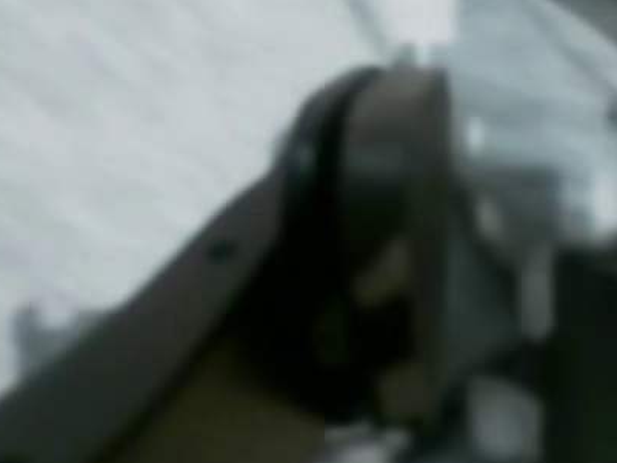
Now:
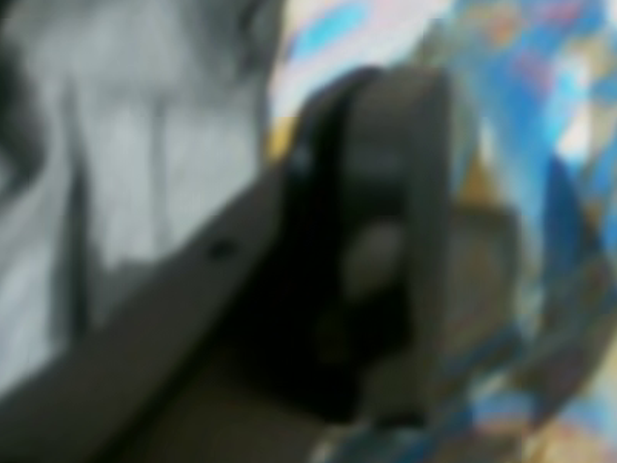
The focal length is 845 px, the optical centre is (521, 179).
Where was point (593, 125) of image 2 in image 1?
out of view
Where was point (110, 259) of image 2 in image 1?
hidden
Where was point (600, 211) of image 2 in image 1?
out of view
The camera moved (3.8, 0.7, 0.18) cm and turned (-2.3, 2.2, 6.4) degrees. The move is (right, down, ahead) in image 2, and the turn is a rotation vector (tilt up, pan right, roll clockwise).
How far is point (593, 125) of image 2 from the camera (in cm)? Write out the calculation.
In image 1: out of view, so can't triangulate
Estimated depth ≈ 21.4 cm
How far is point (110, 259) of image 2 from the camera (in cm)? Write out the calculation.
In image 1: hidden, so can't triangulate
Estimated depth ≈ 18.3 cm
